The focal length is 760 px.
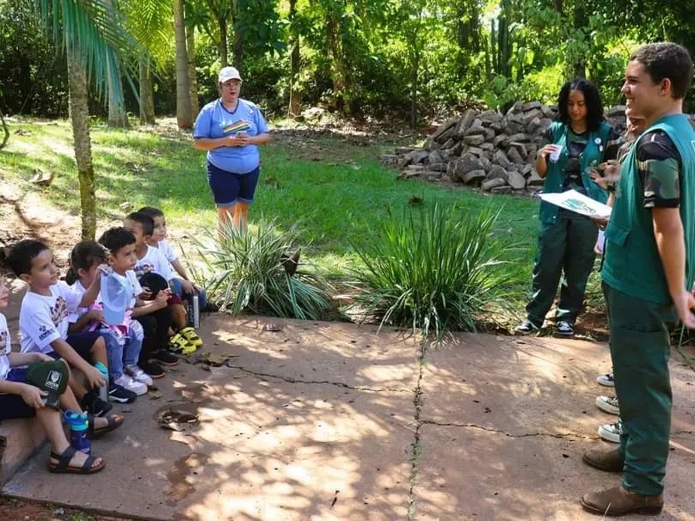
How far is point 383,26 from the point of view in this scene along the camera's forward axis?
18.6 meters

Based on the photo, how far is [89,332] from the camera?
3.71 m

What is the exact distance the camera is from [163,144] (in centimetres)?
1342

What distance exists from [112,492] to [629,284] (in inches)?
85.6

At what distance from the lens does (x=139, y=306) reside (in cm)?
416

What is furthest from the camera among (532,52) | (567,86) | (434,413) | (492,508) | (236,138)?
(532,52)

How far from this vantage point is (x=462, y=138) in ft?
41.9

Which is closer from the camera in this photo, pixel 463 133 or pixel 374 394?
pixel 374 394

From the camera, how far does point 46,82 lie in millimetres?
17850

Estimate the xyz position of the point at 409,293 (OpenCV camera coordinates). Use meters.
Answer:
(0.42, 0.22, 5.09)

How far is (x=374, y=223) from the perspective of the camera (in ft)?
26.9

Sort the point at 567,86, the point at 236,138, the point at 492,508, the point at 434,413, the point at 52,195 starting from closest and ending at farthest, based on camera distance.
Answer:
the point at 492,508, the point at 434,413, the point at 567,86, the point at 236,138, the point at 52,195

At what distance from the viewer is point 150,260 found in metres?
4.52

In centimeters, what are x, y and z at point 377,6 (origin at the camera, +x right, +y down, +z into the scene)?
(68, -585, 1741)

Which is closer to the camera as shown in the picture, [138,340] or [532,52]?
[138,340]

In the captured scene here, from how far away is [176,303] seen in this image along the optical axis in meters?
4.58

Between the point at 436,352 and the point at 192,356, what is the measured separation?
1481mm

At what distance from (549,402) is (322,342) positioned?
148cm

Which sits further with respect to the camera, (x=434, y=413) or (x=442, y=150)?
(x=442, y=150)

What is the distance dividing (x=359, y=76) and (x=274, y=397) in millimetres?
16340

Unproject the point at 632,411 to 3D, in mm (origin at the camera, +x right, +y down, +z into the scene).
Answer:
(1072, 568, 2857)

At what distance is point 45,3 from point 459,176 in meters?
8.13

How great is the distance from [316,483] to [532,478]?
926 mm
